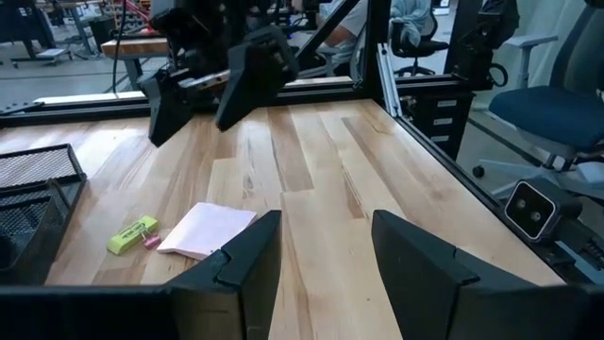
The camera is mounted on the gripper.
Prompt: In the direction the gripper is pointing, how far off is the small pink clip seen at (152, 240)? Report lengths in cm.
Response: 16.9 cm

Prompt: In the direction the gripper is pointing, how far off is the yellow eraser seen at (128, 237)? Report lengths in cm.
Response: 17.0 cm

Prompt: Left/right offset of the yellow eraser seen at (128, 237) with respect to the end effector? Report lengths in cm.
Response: 18.9 cm left

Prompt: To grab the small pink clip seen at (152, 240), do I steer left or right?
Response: left

